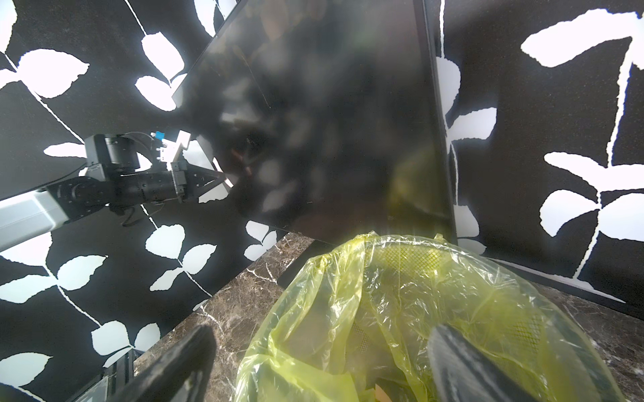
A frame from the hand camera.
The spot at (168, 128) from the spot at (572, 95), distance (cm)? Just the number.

80.1

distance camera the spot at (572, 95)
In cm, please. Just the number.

30.3

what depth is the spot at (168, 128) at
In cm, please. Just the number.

60.0

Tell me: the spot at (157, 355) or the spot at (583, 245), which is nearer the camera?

spot at (583, 245)

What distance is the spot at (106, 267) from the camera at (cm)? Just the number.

56.4

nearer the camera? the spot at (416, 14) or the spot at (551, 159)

spot at (416, 14)

